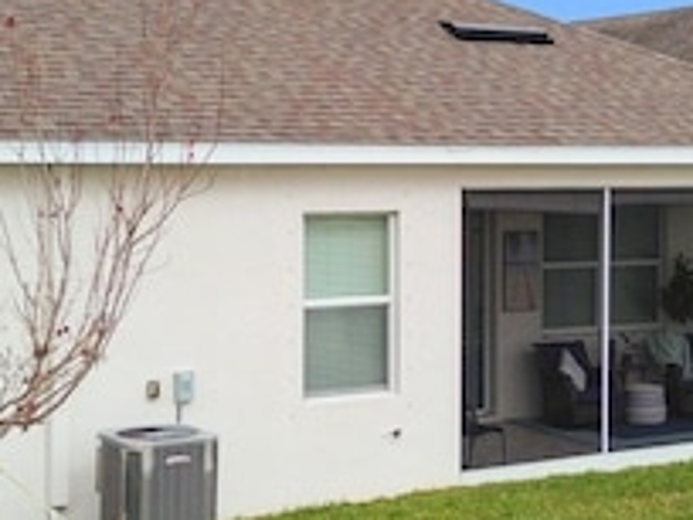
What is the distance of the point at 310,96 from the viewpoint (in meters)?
11.7

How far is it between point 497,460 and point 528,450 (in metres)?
0.62

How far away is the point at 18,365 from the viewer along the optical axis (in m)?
10.0

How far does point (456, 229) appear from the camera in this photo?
11887 mm

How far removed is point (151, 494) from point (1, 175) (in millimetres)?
2375

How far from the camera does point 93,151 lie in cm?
1007

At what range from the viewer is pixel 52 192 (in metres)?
10.1

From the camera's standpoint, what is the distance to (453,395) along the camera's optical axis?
11.9m

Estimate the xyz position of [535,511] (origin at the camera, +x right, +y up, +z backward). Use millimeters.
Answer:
(1427, -1894, -11137)

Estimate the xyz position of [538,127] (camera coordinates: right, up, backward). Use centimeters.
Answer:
(160, 110, -1221)

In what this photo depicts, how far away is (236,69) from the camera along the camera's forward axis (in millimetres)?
11850

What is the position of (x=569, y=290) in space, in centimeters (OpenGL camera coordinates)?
(225, -31, -1483)

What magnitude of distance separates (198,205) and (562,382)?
4.89 metres

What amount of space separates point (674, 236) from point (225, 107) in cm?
583

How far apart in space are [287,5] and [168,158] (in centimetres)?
372

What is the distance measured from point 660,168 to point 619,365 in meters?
2.75

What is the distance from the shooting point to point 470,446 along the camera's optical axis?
1242cm

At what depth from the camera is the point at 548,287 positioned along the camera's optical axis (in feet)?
48.4
